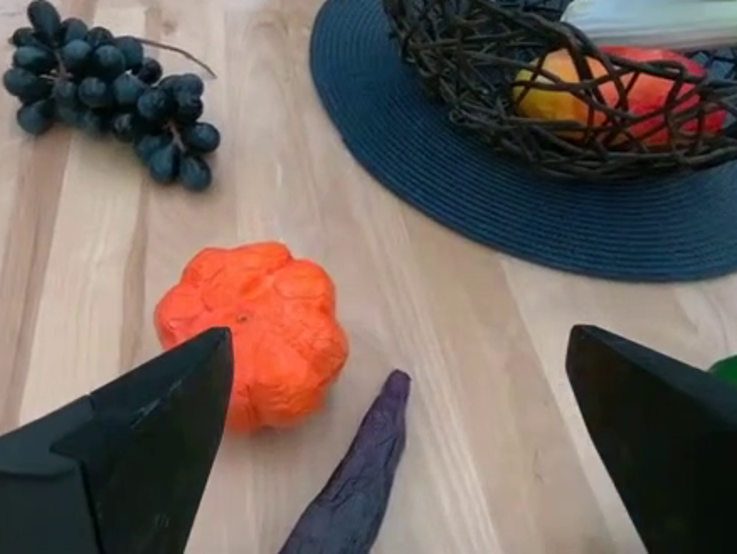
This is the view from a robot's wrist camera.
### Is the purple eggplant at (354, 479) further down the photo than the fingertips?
yes

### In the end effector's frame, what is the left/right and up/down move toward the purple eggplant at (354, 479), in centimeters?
left 0.8 cm, down 9.5 cm

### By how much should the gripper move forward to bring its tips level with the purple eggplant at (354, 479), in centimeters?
approximately 6.5 cm

